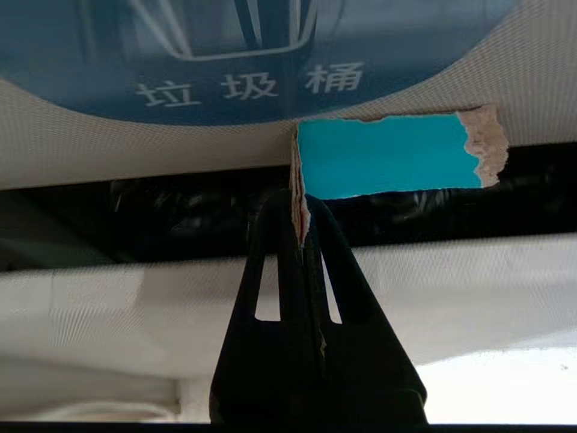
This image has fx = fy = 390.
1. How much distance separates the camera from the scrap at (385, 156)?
12.2 centimeters.
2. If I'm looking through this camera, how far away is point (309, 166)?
12.0 centimeters.
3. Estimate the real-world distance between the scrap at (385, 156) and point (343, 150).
1.3 centimeters.
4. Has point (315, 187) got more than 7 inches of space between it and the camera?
Nope.
